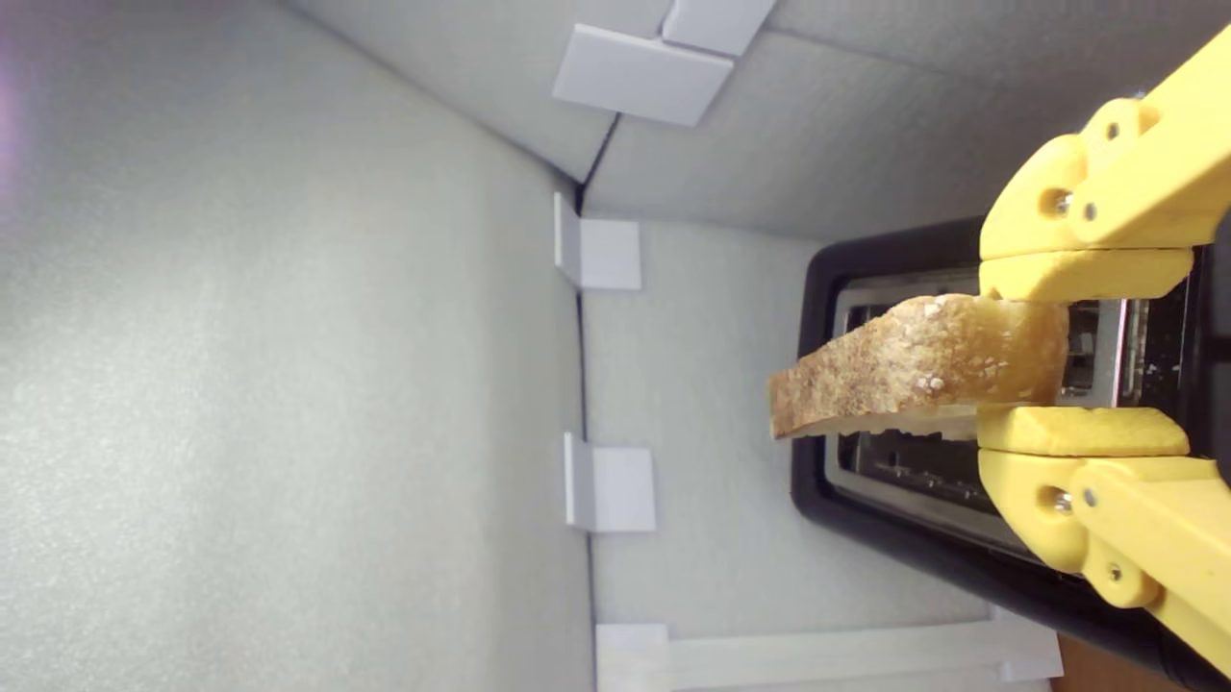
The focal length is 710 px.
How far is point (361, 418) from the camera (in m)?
0.426
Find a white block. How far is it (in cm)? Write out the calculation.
Pixel: (635, 75)
Endpoints: (563, 59), (716, 93)
Span in the image = √((716 − 563)² + (93 − 59)²) = 157 px
Physical span ≈ 12.8 cm
Distance from the camera = focal length × physical span / span in the image = 710 × 12.8 / 157 = 57.9 cm
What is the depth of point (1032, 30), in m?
0.532
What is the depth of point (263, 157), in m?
0.438
